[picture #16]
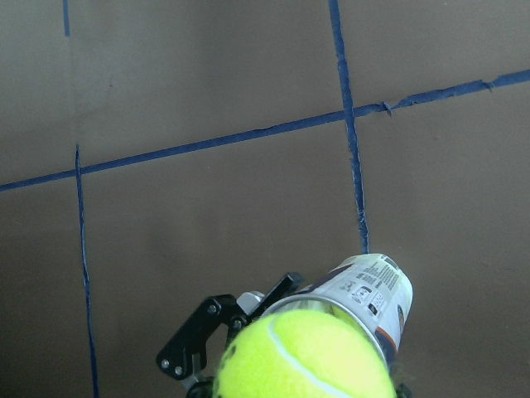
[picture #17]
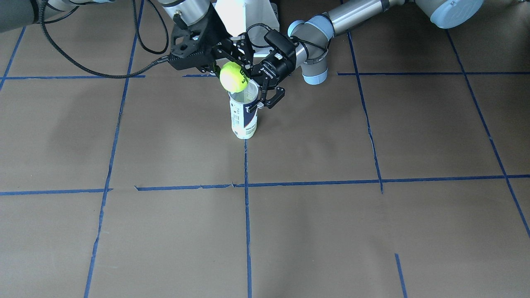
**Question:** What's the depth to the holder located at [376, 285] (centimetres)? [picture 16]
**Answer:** The holder located at [376, 285] appears at a camera distance of 26.1 centimeters.

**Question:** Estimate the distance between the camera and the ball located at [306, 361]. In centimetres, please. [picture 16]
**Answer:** Along the camera's viewing axis, the ball located at [306, 361] is 14.2 centimeters out.

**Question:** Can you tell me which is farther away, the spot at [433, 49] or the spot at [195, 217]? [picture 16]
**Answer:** From the camera's viewpoint, the farther of the spot at [433, 49] and the spot at [195, 217] is the spot at [195, 217].

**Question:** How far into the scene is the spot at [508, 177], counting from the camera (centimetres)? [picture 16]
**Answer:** The distance between the lens and the spot at [508, 177] is 34.7 centimeters.

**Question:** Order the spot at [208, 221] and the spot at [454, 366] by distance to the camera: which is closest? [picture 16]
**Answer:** Of the spot at [208, 221] and the spot at [454, 366], the lower depth value goes to the spot at [454, 366].

